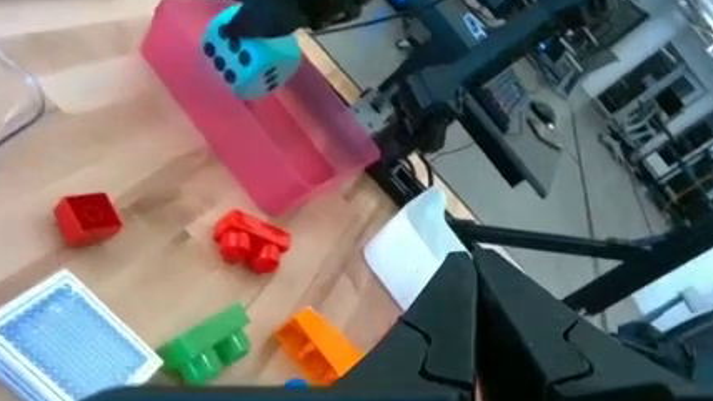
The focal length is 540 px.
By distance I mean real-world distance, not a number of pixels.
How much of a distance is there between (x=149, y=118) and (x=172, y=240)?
5.43 inches

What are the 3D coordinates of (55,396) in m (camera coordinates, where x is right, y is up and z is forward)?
(-0.171, -0.112, 0.336)

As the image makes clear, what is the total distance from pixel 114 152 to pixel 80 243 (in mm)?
106

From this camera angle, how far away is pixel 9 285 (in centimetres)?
37.3

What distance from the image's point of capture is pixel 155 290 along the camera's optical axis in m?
0.442

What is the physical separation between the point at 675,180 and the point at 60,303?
205.97 inches

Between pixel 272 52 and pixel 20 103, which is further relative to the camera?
pixel 272 52

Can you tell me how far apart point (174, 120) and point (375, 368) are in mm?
548

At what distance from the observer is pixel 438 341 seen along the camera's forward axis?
6.8 centimetres

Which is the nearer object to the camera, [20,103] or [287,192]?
[20,103]

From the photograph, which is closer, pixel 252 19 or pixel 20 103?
pixel 20 103

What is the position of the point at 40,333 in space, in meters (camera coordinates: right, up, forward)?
(-0.187, -0.079, 0.350)

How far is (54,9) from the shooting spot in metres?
0.544

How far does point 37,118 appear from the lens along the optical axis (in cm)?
46.1

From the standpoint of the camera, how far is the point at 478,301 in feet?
0.275

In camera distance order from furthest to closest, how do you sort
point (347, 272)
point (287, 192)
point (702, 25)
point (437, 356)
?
1. point (702, 25)
2. point (347, 272)
3. point (287, 192)
4. point (437, 356)

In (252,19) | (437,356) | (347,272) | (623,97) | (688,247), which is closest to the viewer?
(437,356)

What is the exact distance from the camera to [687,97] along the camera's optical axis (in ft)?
14.398

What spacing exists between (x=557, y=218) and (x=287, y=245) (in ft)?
11.350

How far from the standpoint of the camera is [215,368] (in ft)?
1.341

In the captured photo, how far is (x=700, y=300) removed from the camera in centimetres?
239.6

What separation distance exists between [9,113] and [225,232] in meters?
0.187

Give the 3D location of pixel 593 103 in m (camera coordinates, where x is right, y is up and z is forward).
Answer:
(2.280, 0.927, 4.914)
